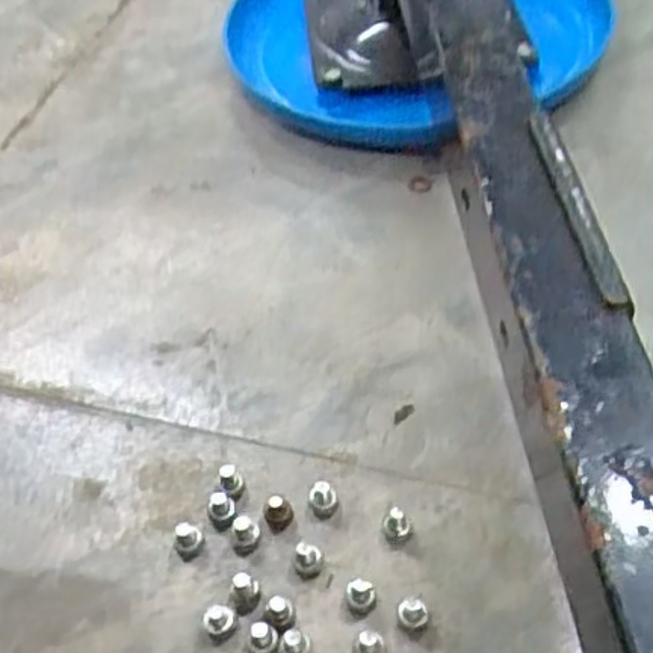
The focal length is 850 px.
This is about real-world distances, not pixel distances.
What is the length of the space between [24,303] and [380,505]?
267mm

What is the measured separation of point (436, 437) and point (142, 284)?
0.214 meters

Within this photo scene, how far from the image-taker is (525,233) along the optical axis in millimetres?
349

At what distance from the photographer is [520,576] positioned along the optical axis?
396 mm

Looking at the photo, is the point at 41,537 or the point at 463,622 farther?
the point at 41,537

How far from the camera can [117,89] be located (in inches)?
26.89

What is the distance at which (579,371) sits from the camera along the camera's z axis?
30.2 cm

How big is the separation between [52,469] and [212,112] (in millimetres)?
315

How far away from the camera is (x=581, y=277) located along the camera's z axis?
330mm

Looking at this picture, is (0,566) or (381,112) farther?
(381,112)

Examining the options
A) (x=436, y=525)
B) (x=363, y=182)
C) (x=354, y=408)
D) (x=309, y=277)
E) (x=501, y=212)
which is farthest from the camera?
(x=363, y=182)

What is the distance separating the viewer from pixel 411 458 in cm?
43.8

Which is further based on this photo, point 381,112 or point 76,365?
point 381,112

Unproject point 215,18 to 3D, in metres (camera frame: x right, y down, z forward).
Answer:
(-0.098, -0.271, 0.748)

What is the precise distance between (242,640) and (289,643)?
0.098ft

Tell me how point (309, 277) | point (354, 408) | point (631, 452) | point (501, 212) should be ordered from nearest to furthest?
point (631, 452), point (501, 212), point (354, 408), point (309, 277)

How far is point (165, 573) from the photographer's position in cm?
40.6

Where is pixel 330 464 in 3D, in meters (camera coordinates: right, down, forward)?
(0.002, 0.072, 0.442)

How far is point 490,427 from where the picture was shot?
454 mm

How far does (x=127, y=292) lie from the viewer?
53.4 cm

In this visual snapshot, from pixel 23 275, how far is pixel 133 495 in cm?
19.3

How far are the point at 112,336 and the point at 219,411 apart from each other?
0.091 m

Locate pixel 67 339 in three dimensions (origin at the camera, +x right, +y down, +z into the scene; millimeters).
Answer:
(-157, 8, 515)
